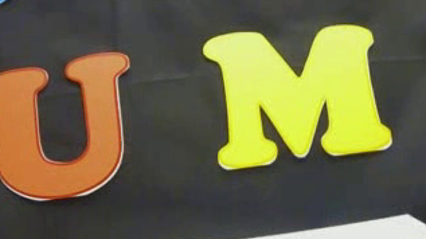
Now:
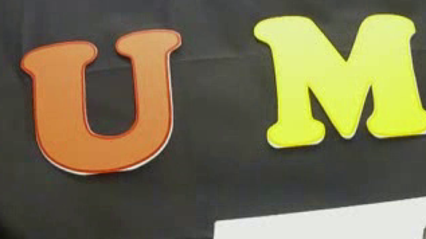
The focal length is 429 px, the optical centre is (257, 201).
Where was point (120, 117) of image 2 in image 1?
[72, 143]
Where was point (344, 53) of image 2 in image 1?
[297, 68]
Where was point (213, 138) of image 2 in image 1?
[165, 161]
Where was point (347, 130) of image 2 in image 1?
[300, 149]
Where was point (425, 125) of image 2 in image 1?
[383, 140]
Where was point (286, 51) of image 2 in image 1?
[237, 69]
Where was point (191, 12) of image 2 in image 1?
[140, 32]
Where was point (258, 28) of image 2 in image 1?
[208, 46]
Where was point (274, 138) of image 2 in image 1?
[226, 160]
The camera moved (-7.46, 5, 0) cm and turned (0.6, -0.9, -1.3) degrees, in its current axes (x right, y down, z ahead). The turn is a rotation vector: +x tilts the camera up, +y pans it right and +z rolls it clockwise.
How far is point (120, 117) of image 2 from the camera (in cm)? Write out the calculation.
Same point in image 1: (72, 143)
Lens distortion: too large to triangulate
Depth by eye: about 72.8 cm
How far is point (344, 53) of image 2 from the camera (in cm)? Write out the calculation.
Same point in image 1: (297, 68)
Lens distortion: too large to triangulate
Depth by eye: about 77.3 cm
